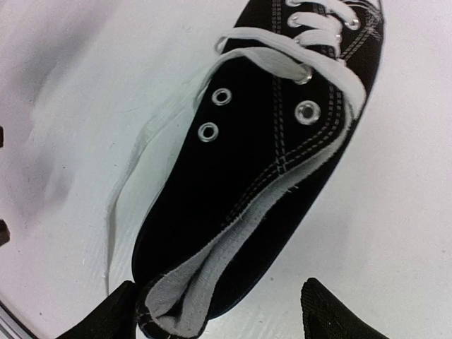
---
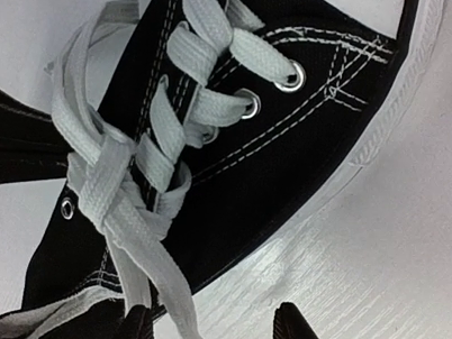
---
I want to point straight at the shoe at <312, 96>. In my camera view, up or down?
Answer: Needs to go up.
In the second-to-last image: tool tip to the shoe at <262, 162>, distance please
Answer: 56 millimetres in a straight line.
